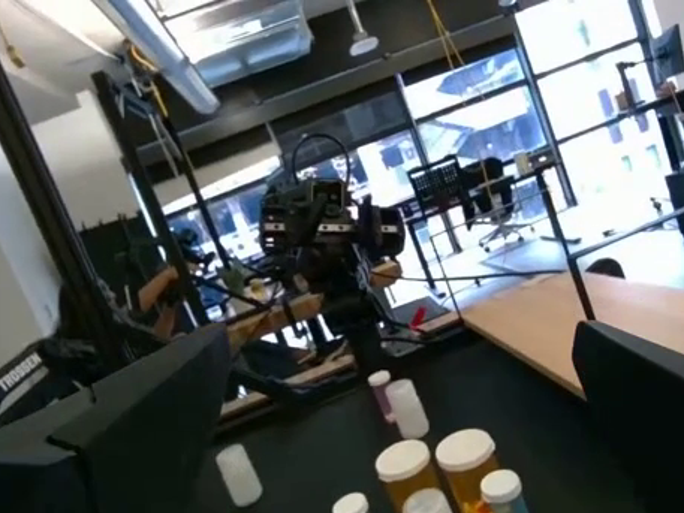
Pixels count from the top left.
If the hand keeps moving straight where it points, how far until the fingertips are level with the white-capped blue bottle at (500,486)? About 6.0 in.
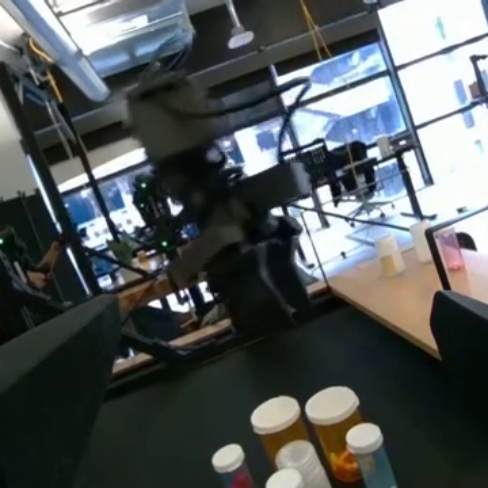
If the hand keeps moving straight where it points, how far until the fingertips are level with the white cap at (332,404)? About 8.0 in.
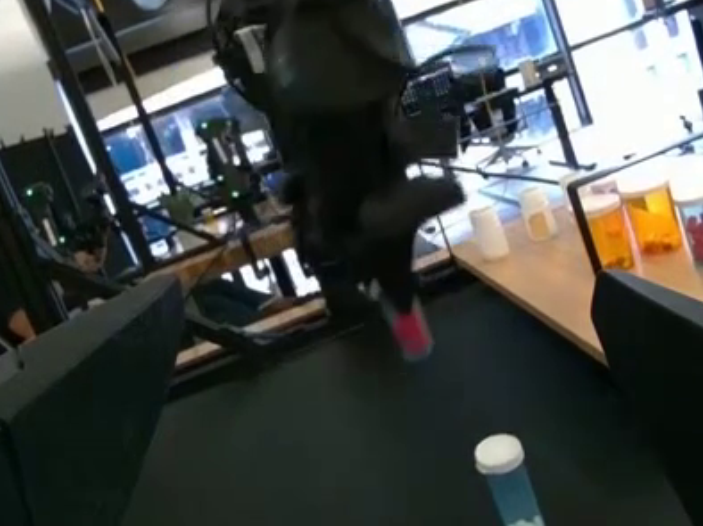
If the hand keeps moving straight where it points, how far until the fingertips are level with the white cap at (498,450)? About 6.4 in.
